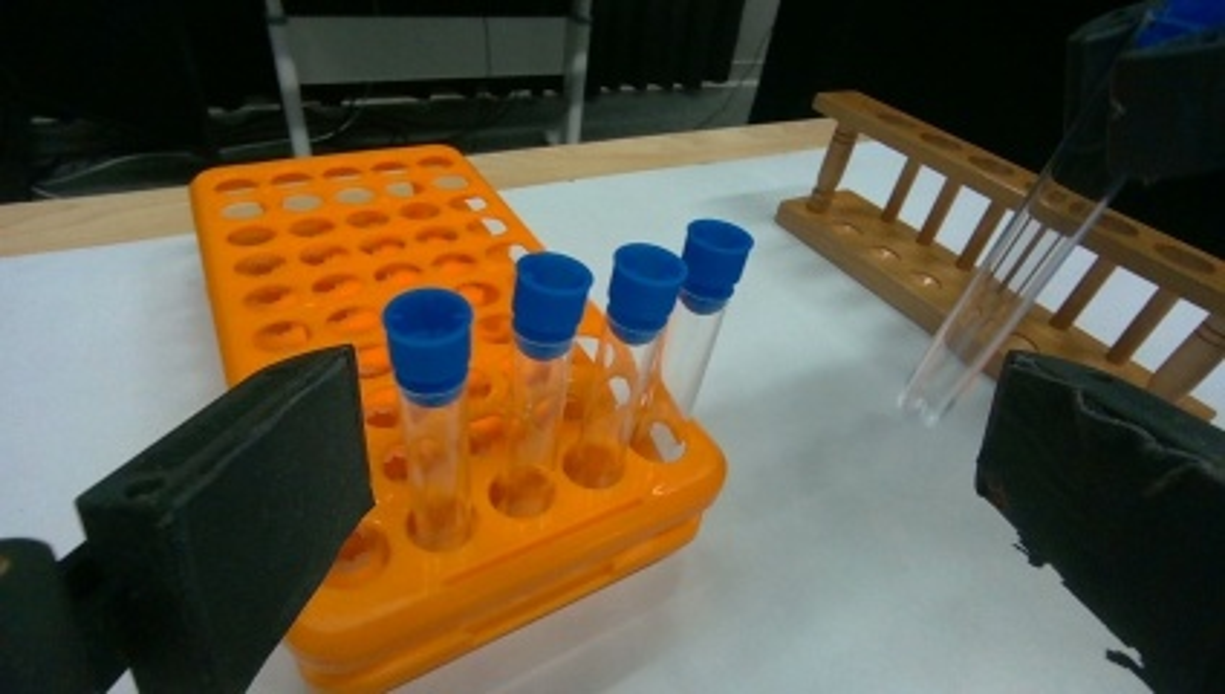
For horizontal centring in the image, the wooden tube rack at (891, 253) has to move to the left.
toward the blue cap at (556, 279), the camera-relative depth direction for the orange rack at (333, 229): closer
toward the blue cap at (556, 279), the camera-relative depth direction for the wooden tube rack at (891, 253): closer
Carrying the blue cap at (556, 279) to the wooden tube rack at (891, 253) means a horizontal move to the right in the frame.
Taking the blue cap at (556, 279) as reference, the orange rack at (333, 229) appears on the left side in the photo.
